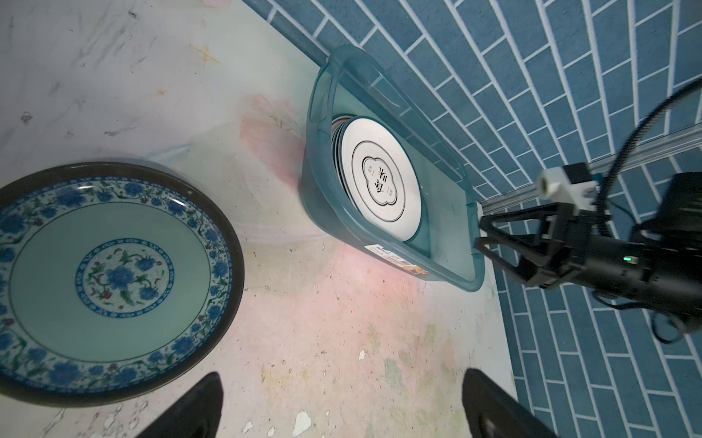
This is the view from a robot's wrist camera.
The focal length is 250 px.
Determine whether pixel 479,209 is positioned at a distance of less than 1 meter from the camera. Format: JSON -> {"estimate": true}
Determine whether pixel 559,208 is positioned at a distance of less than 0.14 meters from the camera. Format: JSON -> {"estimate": false}
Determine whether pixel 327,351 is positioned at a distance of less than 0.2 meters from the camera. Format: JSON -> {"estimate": false}
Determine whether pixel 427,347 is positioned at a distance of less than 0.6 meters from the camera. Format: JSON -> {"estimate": true}
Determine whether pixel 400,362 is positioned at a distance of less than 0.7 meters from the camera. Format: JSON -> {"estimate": true}
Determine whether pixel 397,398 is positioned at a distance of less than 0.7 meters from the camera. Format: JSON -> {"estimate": true}
